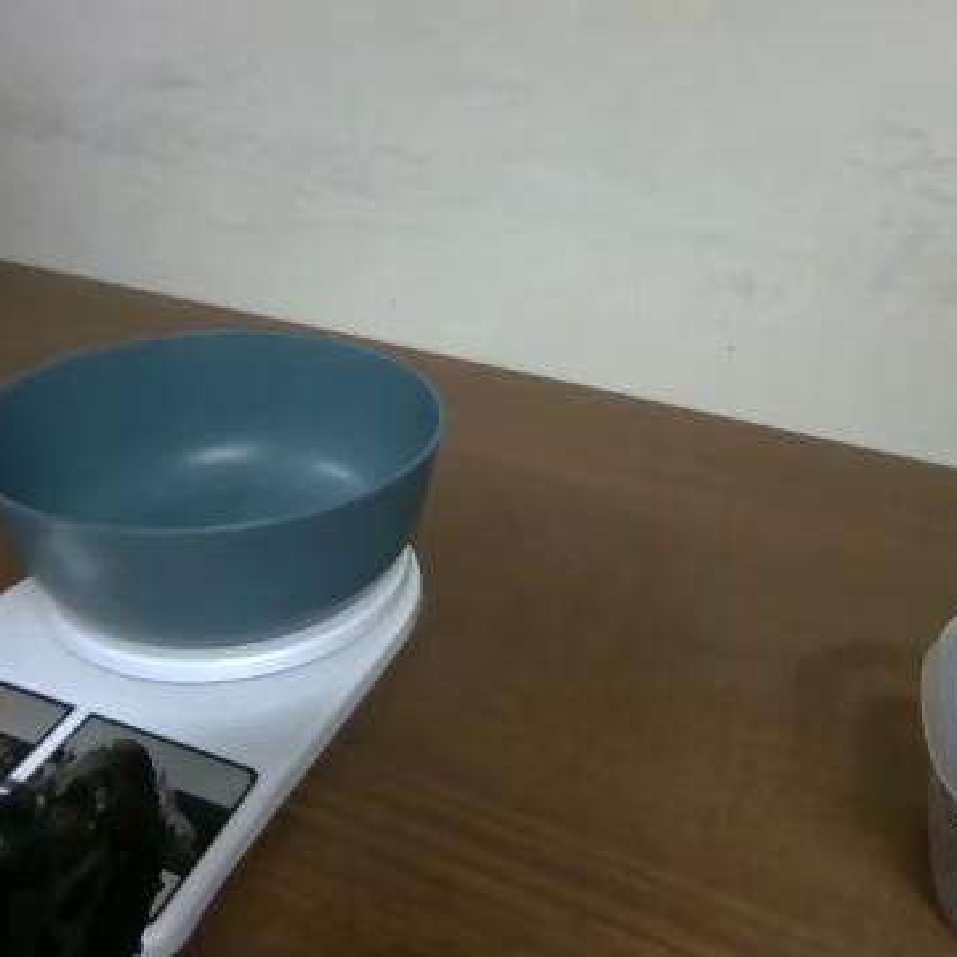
Q: Which way should the camera pan to bring the scale at x=22, y=689 to the centre of the view, right or left?
A: left
Q: If an object at the centre and the scale at x=22, y=689 were listed from left to right, would the scale at x=22, y=689 be listed after or before the centre object?
A: before
